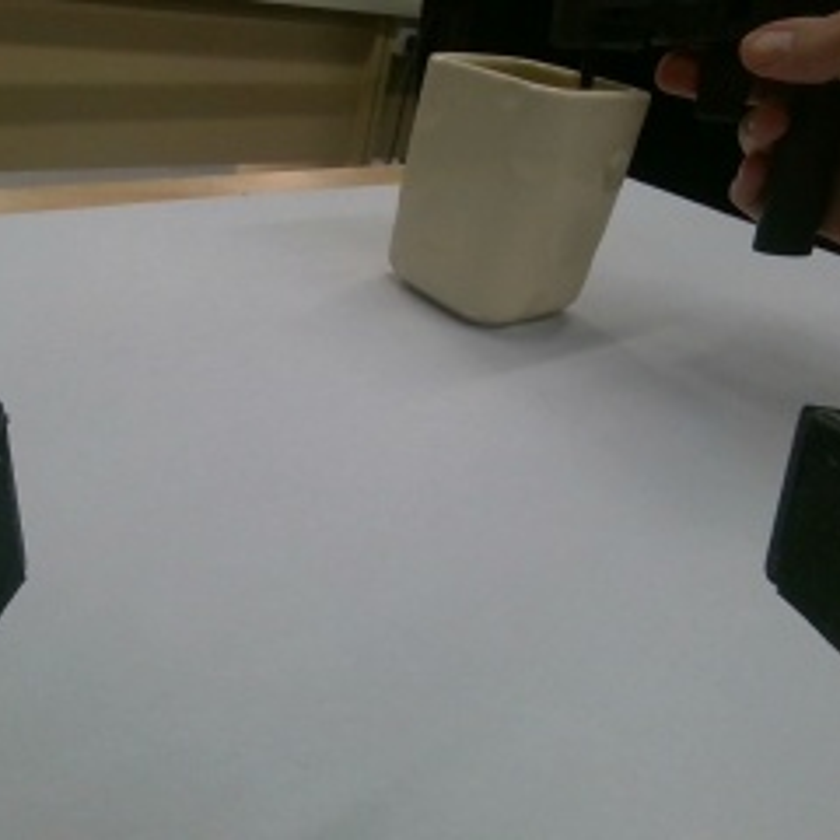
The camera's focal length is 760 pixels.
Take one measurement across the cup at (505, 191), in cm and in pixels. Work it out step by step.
True span ~ 9.5 cm
Endpoints: (406, 167), (607, 217)
Span in pixels = sqrt((607 - 406)**2 + (217 - 167)**2) = 207 px
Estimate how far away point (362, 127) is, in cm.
197.4
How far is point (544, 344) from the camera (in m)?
0.355
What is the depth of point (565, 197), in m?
0.327
